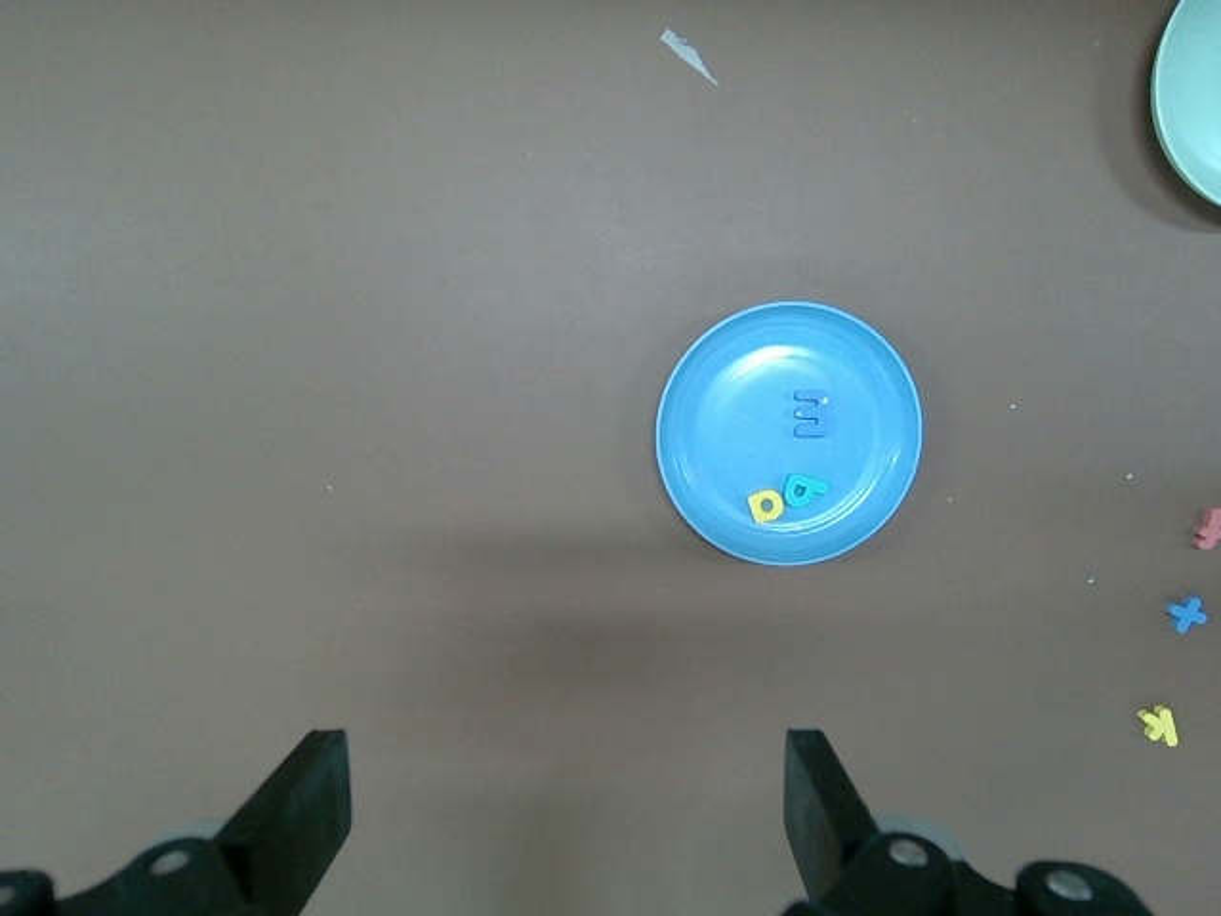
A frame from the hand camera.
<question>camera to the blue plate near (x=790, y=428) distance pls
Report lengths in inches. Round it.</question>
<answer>22 in</answer>
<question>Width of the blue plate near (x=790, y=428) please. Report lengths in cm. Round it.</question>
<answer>20 cm</answer>
